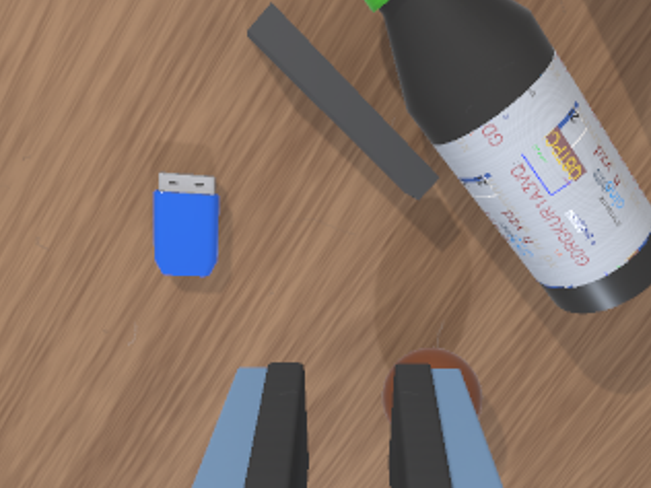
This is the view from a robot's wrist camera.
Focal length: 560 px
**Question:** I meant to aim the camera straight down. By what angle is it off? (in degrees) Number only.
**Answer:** 16

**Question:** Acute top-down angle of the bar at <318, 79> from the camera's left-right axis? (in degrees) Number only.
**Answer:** 43

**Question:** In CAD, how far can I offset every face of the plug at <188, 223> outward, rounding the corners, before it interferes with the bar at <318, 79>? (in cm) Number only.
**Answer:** 5

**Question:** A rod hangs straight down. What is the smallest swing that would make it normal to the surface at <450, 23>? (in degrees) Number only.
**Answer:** 25

